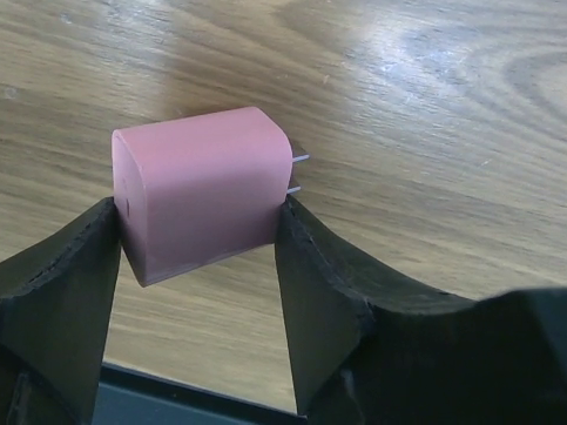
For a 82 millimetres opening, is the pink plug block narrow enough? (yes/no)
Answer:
Yes.
